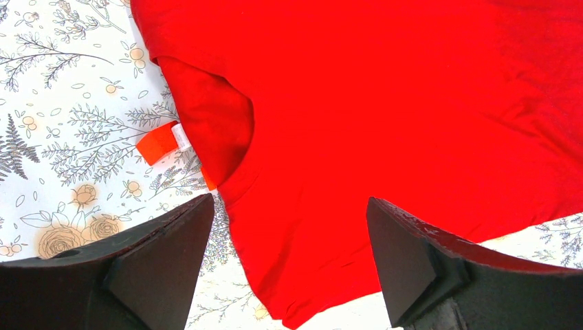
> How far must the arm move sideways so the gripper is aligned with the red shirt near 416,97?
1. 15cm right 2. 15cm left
1. 15cm right
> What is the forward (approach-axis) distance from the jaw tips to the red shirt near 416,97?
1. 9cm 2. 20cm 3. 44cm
2. 20cm
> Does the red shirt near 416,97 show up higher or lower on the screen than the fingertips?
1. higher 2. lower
1. higher
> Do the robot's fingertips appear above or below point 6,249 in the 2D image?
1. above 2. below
1. above
